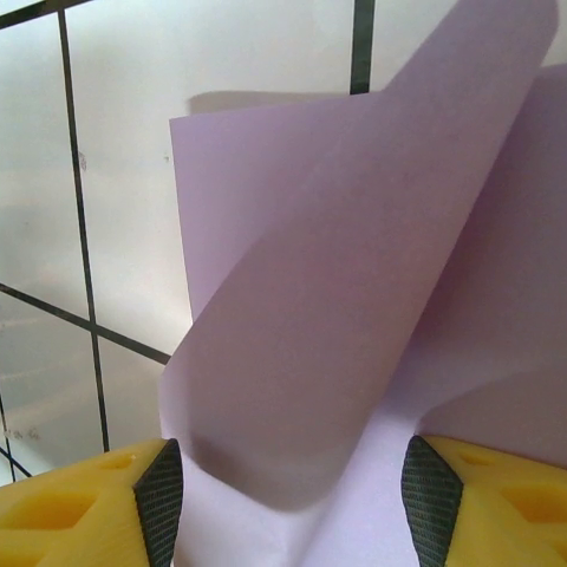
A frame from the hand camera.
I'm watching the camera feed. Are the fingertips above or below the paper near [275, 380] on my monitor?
below
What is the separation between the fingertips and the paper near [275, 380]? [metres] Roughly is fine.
0.02
